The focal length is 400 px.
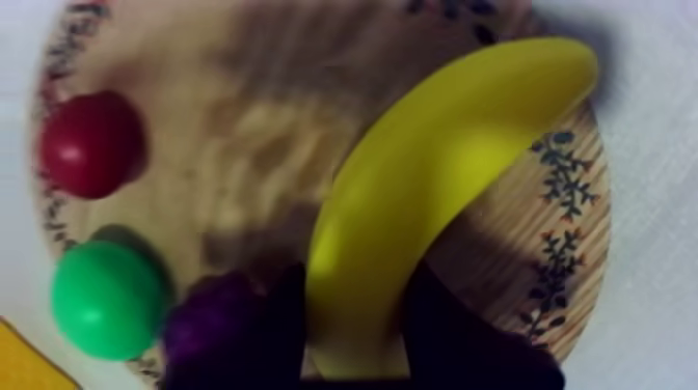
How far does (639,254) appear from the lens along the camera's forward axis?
0.16 meters

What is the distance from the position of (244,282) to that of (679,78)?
0.22 meters

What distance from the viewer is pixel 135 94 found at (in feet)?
0.58

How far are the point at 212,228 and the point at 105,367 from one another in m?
0.19

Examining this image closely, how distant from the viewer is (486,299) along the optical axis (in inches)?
6.83

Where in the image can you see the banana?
[436, 198]

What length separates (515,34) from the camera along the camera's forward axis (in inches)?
5.32

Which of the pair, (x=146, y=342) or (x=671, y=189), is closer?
(x=671, y=189)

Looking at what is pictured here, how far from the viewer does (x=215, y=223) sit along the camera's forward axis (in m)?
0.20

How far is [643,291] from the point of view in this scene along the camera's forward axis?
162mm

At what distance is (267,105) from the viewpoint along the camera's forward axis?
172 millimetres

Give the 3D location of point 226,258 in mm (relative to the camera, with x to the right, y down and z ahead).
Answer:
(-64, 32, 202)

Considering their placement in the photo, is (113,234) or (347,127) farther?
(113,234)

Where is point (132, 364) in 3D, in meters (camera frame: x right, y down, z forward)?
(-0.159, 0.122, 0.245)

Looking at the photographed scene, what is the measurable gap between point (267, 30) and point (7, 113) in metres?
0.21

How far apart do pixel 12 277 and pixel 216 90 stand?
27.7 centimetres

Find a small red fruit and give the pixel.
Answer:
(92, 144)

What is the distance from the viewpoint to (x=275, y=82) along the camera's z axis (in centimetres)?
16.7

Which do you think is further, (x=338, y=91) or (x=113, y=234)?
(x=113, y=234)
